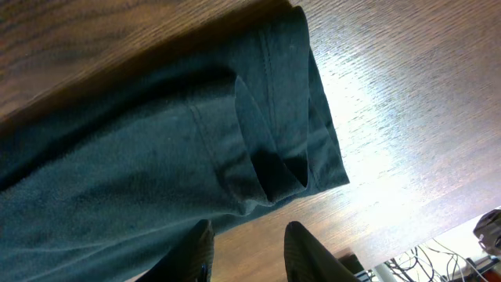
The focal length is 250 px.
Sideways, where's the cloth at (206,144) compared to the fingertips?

Maybe 26 mm to the left.

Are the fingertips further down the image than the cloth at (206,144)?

Yes.

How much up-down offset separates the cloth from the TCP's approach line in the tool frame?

3 mm up in the tool frame.

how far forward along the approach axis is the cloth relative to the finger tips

I'd say 70 mm.

